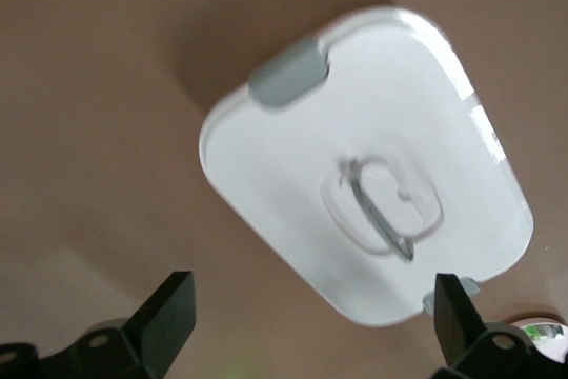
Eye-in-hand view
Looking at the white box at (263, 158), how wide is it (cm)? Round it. 24 cm
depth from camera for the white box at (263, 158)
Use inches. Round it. 14 in
